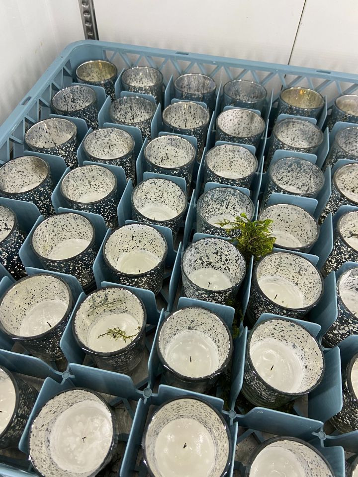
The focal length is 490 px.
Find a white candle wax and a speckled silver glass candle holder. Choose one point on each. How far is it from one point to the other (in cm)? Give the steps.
White candle wax: at (81, 437), depth ≈ 37.2 cm
Speckled silver glass candle holder: at (115, 320), depth ≈ 43.0 cm
Offset in the image plane ≈ 8.1 cm
Depth offset = 43.0 − 37.2 = 5.8 cm
Straight-line distance = √(offset in the image plane² + depth offset²) = √(8.1² + 5.8²) = 10.0 cm
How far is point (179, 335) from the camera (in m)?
0.419
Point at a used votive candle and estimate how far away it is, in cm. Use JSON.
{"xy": [280, 362], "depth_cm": 41.3}
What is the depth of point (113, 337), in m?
0.420
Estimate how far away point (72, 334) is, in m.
0.381
